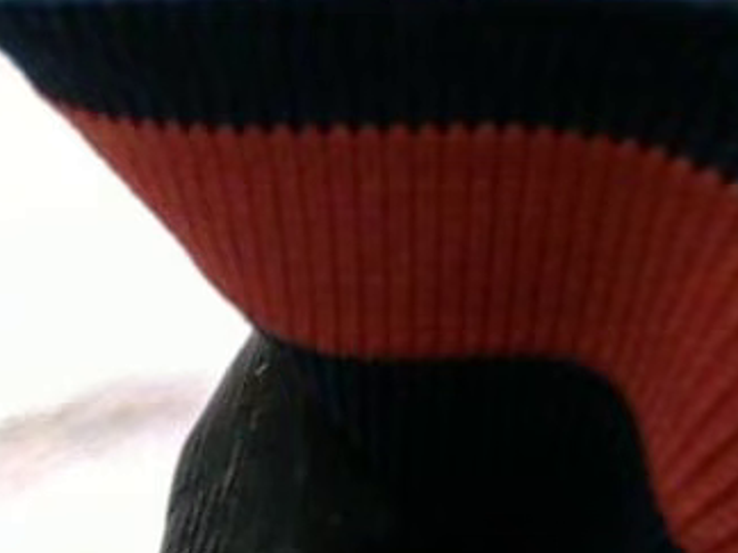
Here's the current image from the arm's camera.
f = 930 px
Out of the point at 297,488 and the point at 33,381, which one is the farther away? the point at 33,381
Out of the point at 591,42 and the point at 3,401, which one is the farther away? the point at 3,401
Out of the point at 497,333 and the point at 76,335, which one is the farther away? the point at 76,335
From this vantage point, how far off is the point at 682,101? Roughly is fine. 57 mm
